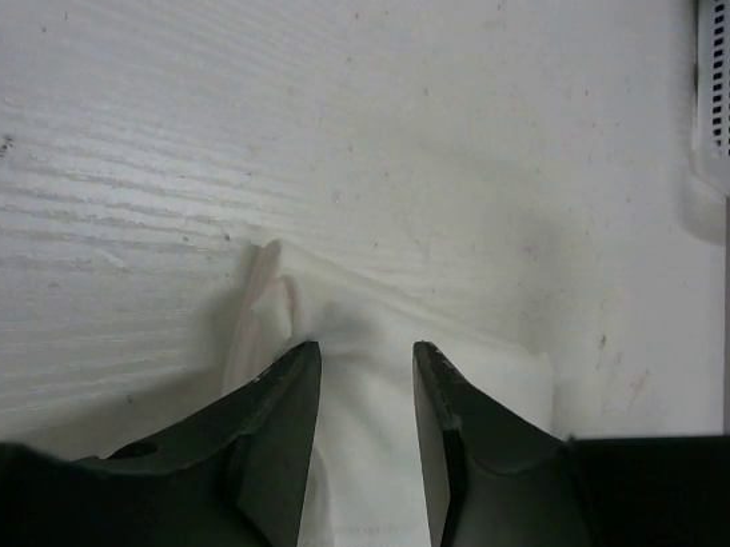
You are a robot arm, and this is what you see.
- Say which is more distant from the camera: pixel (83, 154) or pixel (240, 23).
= pixel (240, 23)
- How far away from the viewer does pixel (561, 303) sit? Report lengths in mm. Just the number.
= 296
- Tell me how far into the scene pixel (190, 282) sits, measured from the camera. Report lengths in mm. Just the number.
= 142
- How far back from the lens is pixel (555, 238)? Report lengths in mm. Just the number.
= 291
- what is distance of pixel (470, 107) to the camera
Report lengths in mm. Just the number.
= 234
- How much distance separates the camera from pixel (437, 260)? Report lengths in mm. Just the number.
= 216
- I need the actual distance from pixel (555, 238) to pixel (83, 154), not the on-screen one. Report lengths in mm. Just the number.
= 241
